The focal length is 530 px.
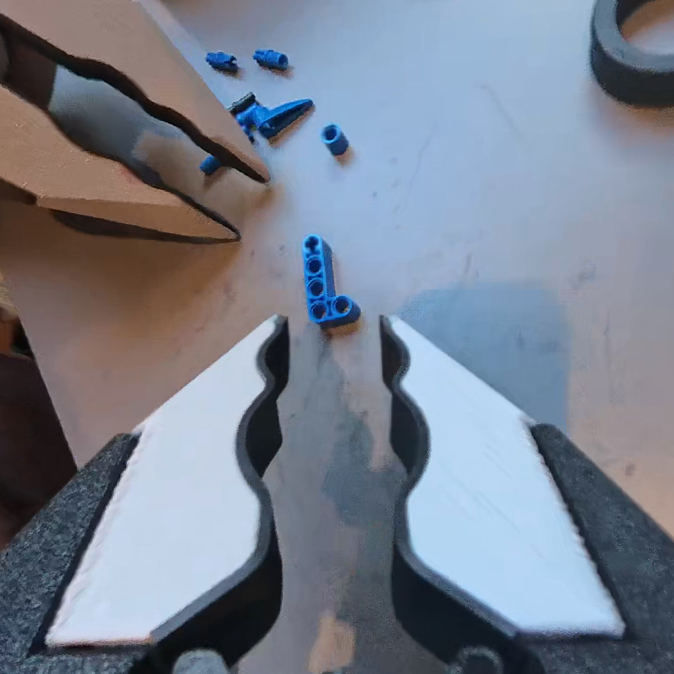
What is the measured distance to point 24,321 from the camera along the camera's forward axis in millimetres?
239

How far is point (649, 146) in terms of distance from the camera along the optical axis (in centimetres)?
15.2

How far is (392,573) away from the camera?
3.21 inches

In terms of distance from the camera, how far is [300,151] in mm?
201

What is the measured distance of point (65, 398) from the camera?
0.217m

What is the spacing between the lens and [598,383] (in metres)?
0.142

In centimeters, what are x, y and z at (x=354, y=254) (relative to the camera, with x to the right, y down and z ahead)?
(0.6, -2.7, 18.1)

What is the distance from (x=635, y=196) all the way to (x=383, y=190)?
2.97 inches

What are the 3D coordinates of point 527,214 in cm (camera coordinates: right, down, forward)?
(5.7, -3.6, 16.2)

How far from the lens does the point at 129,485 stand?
0.268 feet

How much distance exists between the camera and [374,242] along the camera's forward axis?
179mm

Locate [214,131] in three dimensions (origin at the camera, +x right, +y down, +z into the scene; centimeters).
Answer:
(-4.1, -6.7, 18.2)

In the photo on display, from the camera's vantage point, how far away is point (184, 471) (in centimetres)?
8.5
